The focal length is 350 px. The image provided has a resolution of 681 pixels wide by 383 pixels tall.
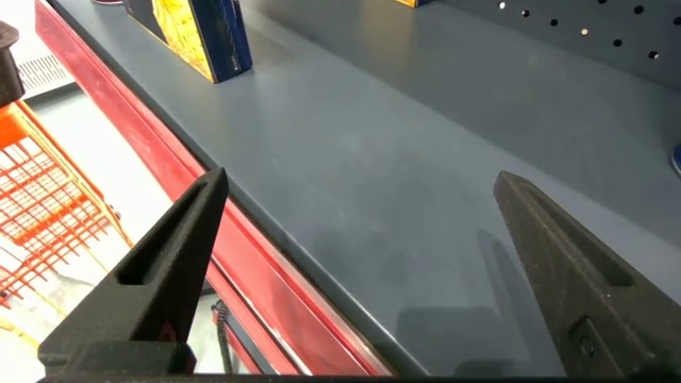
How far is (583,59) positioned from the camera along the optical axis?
31.3 centimetres

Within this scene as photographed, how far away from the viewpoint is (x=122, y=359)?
0.195 feet

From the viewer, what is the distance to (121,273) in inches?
3.06

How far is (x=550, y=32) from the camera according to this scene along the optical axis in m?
0.32

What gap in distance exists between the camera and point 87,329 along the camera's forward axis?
0.07 m

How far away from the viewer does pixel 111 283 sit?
7.5 cm

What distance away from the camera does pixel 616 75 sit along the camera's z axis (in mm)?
294

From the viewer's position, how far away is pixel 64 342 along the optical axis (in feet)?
0.21

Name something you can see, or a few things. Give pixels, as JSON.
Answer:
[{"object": "shelf", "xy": [351, 127]}]
